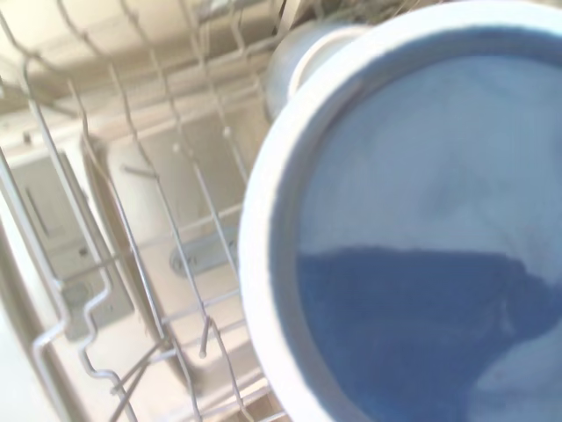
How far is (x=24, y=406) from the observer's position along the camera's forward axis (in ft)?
1.885

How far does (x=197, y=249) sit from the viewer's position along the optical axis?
68.8cm

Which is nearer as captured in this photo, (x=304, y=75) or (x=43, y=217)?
(x=304, y=75)

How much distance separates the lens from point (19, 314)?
1.929 feet

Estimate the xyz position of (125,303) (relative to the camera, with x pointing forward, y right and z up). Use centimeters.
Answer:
(63.5, -19.6, -10.8)

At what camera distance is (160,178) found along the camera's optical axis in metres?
0.685

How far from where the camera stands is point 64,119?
637 millimetres

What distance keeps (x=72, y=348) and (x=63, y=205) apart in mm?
165

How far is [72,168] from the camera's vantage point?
625mm

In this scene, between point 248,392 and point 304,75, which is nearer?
point 304,75

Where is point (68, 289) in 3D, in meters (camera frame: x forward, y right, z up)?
(0.604, -0.250, -0.086)

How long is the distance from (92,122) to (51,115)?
0.152 feet

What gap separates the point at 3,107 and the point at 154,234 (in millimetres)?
227

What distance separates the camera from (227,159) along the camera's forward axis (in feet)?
2.333

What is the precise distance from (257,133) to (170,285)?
0.766 ft

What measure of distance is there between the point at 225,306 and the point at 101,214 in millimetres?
195

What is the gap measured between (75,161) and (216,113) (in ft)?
0.618

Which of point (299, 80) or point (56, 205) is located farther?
point (56, 205)

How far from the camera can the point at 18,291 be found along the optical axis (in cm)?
59.2

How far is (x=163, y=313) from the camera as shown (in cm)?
67.5

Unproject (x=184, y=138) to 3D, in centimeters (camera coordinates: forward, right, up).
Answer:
(69.0, -13.6, 9.9)
